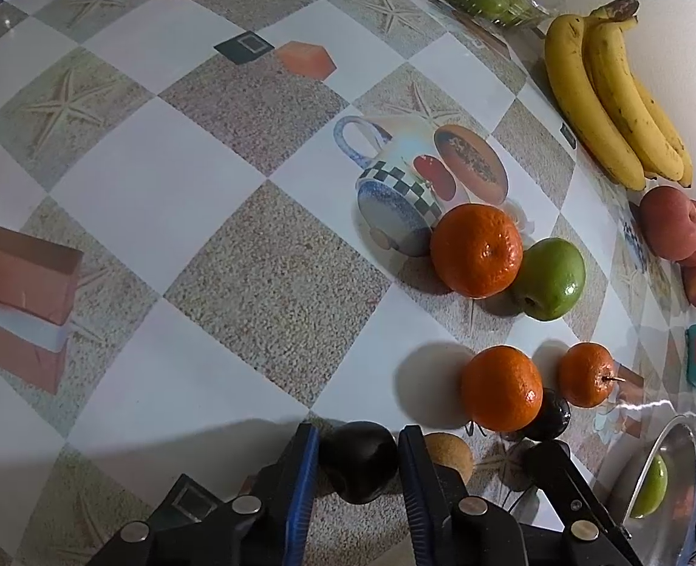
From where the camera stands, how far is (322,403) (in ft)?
0.431

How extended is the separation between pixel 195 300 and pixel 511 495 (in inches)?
6.90

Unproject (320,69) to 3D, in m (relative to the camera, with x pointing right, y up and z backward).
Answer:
(-0.014, 0.110, -0.168)

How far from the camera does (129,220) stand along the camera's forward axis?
11.9 cm

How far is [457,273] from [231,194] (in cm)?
9.4

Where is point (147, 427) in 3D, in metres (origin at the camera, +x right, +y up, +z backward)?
(-0.068, -0.046, -0.105)

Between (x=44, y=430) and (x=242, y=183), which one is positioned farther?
(x=242, y=183)

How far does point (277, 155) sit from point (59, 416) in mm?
130

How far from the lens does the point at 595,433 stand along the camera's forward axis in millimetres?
192

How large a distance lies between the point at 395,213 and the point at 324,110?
0.197 feet

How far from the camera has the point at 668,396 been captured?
252mm

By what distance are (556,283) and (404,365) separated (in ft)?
0.267

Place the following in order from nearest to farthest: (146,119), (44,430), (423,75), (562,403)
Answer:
1. (44,430)
2. (146,119)
3. (562,403)
4. (423,75)

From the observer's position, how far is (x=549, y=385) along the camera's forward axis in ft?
0.592

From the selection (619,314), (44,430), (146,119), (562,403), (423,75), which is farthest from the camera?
(619,314)

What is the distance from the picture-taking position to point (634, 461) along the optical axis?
19.6 cm

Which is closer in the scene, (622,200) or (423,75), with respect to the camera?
(423,75)

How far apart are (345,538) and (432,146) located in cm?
18.8

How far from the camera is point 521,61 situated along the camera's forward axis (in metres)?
0.262

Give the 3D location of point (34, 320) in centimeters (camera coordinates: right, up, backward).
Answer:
(-11.1, -0.8, -9.7)

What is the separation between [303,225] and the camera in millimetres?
146

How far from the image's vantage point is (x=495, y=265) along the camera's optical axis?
140 mm
